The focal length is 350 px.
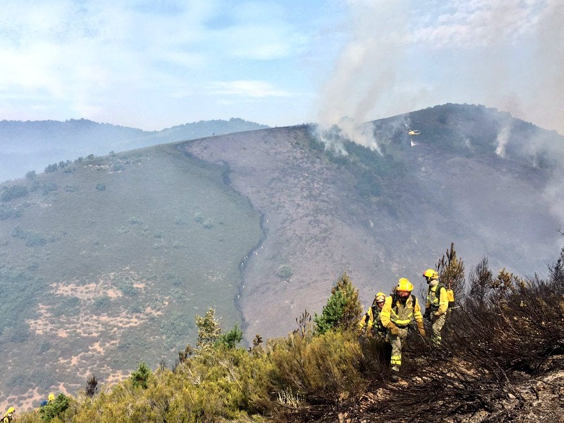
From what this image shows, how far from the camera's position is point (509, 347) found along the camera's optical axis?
448 cm

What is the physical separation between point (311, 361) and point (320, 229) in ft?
227

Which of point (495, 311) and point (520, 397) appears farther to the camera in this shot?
point (495, 311)

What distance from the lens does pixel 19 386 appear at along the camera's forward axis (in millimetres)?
44640

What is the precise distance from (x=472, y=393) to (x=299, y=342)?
3369 millimetres

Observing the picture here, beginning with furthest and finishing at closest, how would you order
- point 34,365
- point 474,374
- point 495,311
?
point 34,365
point 495,311
point 474,374

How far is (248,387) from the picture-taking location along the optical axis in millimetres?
5916

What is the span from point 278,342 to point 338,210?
71.7m

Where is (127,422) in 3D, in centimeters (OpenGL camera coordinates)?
(-223, -303, -505)

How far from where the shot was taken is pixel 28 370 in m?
47.1

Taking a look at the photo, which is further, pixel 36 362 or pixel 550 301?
pixel 36 362

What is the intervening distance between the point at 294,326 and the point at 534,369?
169 ft

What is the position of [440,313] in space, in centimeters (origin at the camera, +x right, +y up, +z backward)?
(307, -199, -700)

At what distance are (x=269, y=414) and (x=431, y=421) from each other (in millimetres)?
2332

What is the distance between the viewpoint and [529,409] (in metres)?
3.60

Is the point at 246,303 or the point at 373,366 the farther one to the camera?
the point at 246,303

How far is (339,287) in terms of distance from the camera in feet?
43.4

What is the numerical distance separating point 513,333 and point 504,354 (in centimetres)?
43

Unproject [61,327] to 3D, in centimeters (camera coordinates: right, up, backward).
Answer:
(-3477, -1843, -5454)

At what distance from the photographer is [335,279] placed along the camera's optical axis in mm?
61765

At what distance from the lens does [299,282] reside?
63.1m

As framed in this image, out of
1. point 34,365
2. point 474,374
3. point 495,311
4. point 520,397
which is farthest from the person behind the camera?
point 34,365

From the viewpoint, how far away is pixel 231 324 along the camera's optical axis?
56.7m
